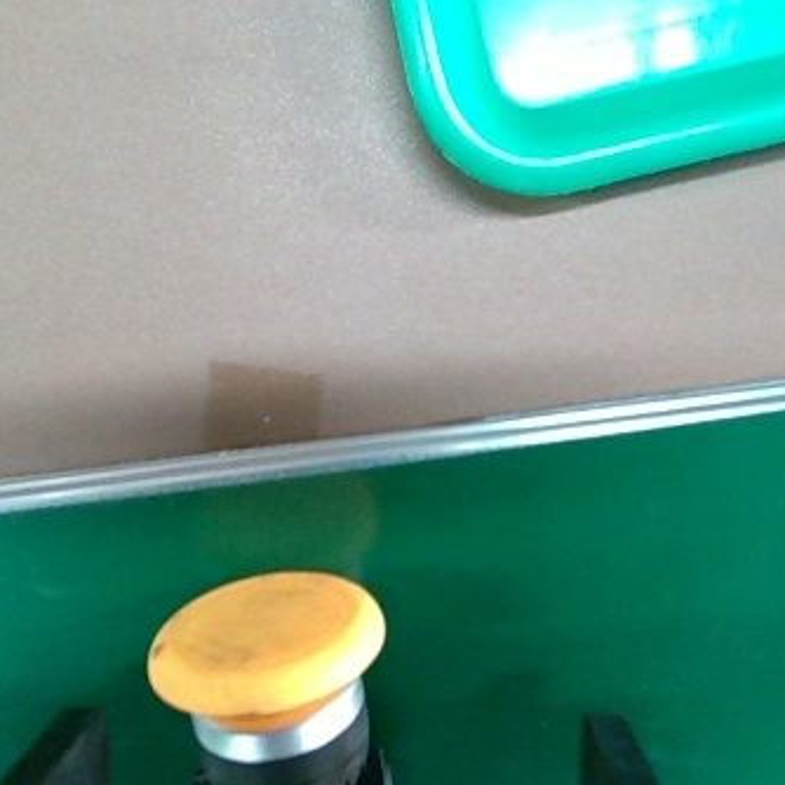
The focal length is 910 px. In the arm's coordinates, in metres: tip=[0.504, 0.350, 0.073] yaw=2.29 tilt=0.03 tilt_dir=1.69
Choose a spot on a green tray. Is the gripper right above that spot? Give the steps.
Green tray: pixel (619, 12)
Going straight down, the gripper lands at: (352, 746)
Offset right in the image ≈ 0.065 m
Offset up in the image ≈ 0.149 m
Image right, in the arm's axes = (cos(yaw), sin(yaw)) = (cos(2.29), sin(2.29)) = (-0.659, 0.752)
Image up, in the arm's axes = (-sin(yaw), cos(yaw)) = (-0.752, -0.659)
Move = offset right × image right + offset up × image up = 0.065 × (-0.659, 0.752) + 0.149 × (-0.752, -0.659) = (-0.155, -0.049) m
New position = tip + move = (0.504, 0.350) + (-0.155, -0.049) = (0.349, 0.301) m
Distance to move = √((-0.155)² + (-0.049)²) = 0.163 m
Lined up (within 0.02 m)? 0.163 ≥ 0.02, so no
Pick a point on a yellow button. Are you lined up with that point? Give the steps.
Yellow button: pixel (262, 647)
Going straight down, the gripper lands at: (352, 746)
Offset right in the image ≈ -0.013 m
Offset up in the image ≈ 0.026 m
Image right, in the arm's axes = (cos(yaw), sin(yaw)) = (cos(2.29), sin(2.29)) = (-0.659, 0.752)
Image up, in the arm's axes = (-sin(yaw), cos(yaw)) = (-0.752, -0.659)
Move = offset right × image right + offset up × image up = -0.013 × (-0.659, 0.752) + 0.026 × (-0.752, -0.659) = (-0.011, -0.027) m
New position = tip + move = (0.504, 0.350) + (-0.011, -0.027) = (0.493, 0.323) m
Distance to move = √((-0.011)² + (-0.027)²) = 0.029 m
Lined up (within 0.02 m)? 0.029 ≥ 0.02, so no
